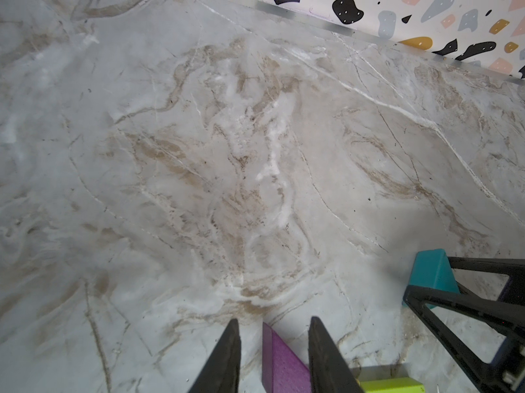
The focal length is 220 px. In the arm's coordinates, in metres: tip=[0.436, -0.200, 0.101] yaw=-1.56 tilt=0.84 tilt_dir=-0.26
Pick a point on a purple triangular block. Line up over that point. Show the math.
Purple triangular block: at (285, 370)
Spot straight below the gripper: (243, 309)
Error right in the picture ≈ 0.025 m
Error up in the picture ≈ -0.032 m
Picture right, in the arm's axes = (cos(yaw), sin(yaw)) = (cos(-1.56), sin(-1.56)) = (0.011, -1.000)
Picture up, in the arm's axes = (-sin(yaw), cos(yaw)) = (1.000, 0.011)
Move = error right × picture right + error up × picture up = 0.025 × (0.011, -1.000) + (-0.032) × (1.000, 0.011) = (-0.032, -0.025) m
Goal = tip + move = (0.436, -0.200) + (-0.032, -0.025) = (0.404, -0.225) m
Distance to move = √((-0.032)² + (-0.025)²) = 0.041 m
Lined up before the move (within 0.02 m)? 0.041 ≥ 0.02, so no
